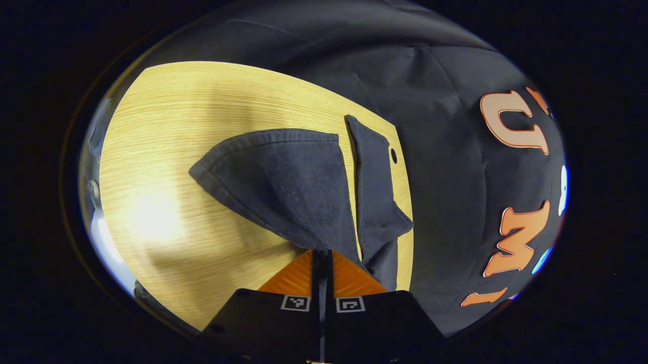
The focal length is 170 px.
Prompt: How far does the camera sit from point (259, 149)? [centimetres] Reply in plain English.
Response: 16.5 centimeters.

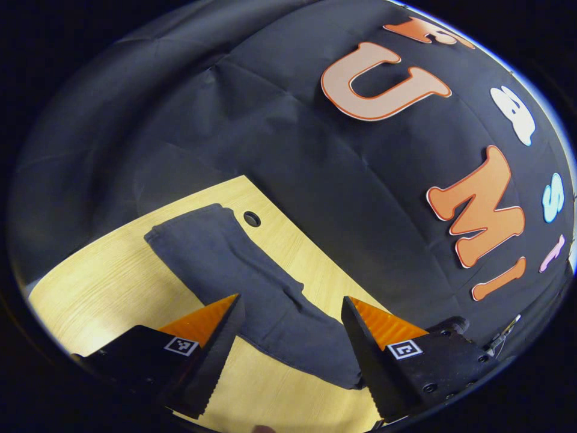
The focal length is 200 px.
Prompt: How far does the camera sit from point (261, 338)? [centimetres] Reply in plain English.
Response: 30.4 centimeters.

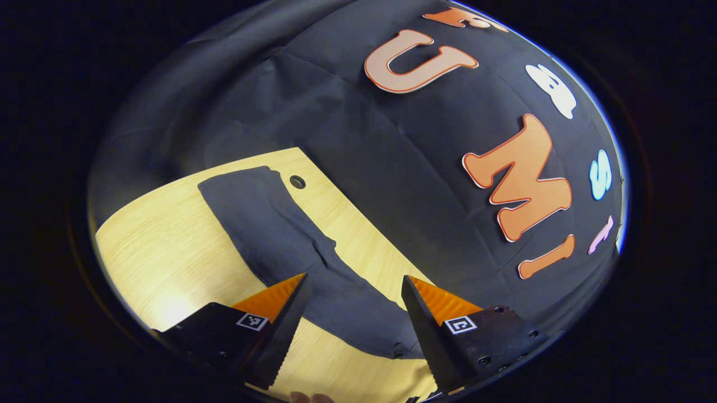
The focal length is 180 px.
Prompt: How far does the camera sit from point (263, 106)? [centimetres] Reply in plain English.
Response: 55.8 centimeters.

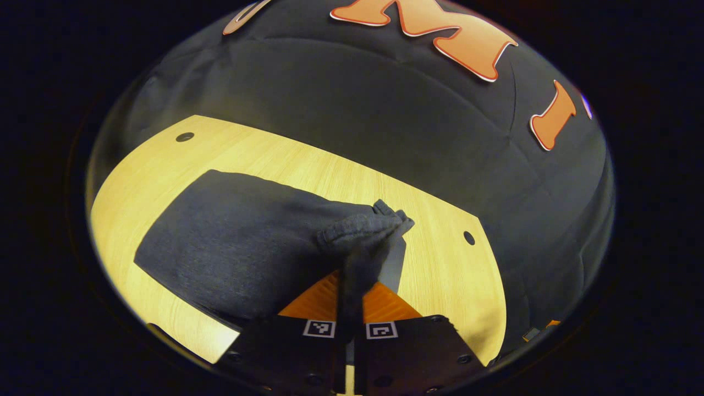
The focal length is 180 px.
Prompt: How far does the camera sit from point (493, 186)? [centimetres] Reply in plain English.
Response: 41.2 centimeters.

